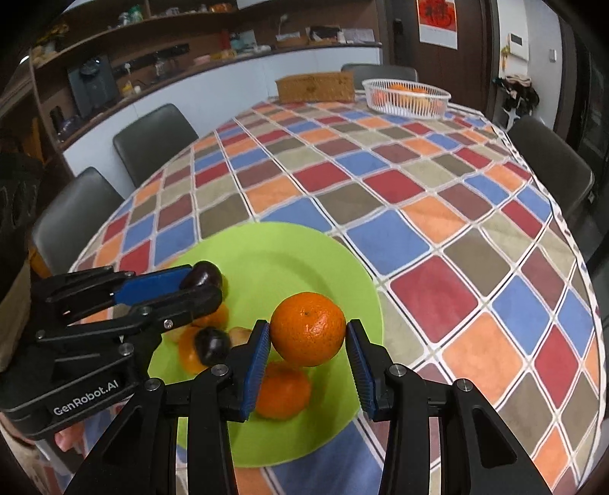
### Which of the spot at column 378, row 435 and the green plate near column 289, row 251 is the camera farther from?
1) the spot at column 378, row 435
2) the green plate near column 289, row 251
2

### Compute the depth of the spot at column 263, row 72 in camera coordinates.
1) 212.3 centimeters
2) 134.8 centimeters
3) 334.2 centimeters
2

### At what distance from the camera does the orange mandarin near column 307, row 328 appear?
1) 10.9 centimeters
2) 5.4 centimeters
1

